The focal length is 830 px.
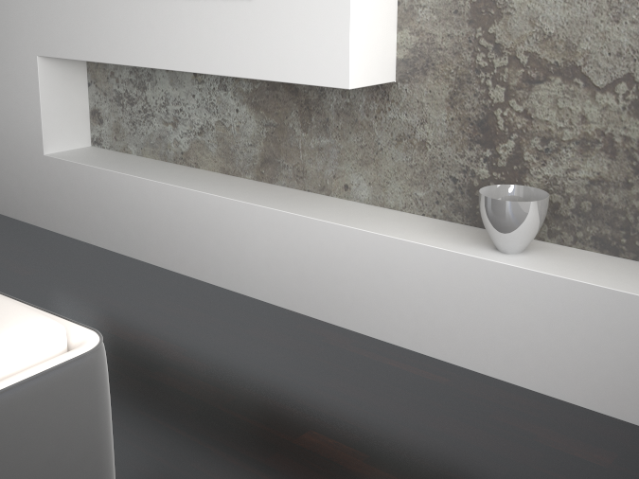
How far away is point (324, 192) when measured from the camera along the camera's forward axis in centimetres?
334

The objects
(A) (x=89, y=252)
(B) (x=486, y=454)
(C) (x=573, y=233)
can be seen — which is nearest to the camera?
(B) (x=486, y=454)

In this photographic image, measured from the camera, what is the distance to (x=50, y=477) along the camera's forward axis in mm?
1333

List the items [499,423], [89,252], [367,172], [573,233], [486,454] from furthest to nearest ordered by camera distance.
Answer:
[89,252] > [367,172] > [573,233] > [499,423] > [486,454]

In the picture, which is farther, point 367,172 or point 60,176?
point 60,176

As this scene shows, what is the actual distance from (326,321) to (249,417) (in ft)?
2.38

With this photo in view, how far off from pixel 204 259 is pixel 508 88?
145 centimetres

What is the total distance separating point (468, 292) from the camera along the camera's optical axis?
8.86 ft

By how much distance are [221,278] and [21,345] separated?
2110mm

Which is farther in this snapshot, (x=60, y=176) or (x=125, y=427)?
(x=60, y=176)

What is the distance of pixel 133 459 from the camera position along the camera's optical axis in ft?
7.40

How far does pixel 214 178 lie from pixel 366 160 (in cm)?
77

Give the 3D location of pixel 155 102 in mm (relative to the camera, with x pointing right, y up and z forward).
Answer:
(-769, 641, 3854)

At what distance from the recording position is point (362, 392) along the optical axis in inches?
103

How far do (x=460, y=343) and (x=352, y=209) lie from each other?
676 millimetres

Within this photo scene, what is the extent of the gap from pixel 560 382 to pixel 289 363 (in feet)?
2.81

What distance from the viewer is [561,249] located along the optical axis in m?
2.72

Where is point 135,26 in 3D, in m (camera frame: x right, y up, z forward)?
(-0.77, 0.89, 3.40)

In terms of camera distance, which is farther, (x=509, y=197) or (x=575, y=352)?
(x=509, y=197)

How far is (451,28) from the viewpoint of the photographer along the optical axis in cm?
281

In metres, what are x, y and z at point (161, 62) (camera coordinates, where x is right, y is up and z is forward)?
(-0.65, 0.73, 3.35)

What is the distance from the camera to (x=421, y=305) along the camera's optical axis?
111 inches

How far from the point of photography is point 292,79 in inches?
116
